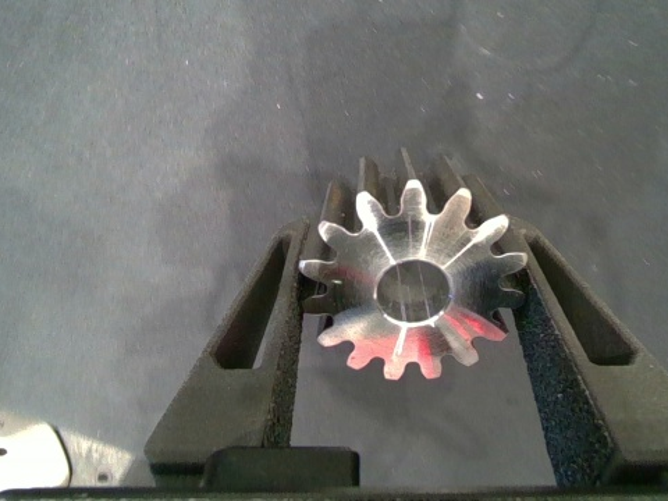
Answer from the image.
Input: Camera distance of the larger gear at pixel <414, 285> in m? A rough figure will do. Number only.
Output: 0.10
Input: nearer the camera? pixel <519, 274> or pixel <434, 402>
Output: pixel <519, 274>
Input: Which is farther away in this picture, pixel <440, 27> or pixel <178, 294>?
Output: pixel <178, 294>
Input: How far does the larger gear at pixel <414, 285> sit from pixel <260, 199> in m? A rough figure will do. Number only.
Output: 0.08
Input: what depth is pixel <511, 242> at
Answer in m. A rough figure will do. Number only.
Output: 0.10
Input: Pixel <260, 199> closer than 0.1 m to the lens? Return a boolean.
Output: false
